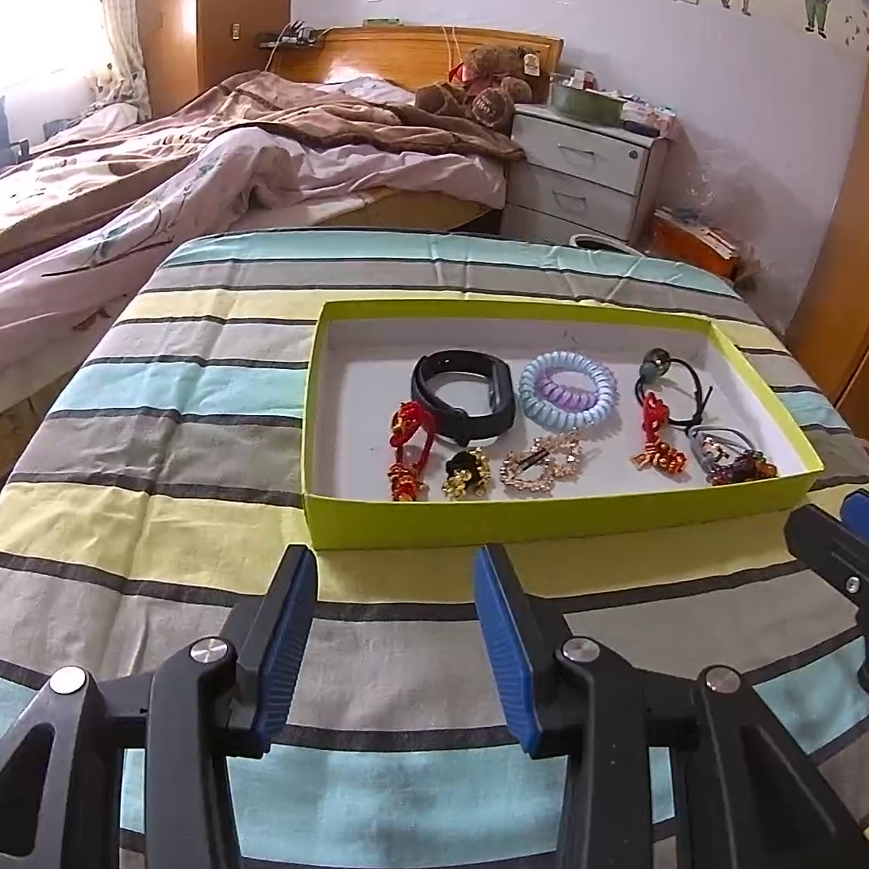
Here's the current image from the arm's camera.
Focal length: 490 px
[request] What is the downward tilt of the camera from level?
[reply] approximately 44 deg
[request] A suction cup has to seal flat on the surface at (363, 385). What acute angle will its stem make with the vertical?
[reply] approximately 2 deg
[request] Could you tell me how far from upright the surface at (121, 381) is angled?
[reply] approximately 90 deg
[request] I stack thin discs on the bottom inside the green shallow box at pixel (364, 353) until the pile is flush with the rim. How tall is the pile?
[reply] approximately 2.9 cm
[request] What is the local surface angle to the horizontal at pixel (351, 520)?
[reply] approximately 89 deg
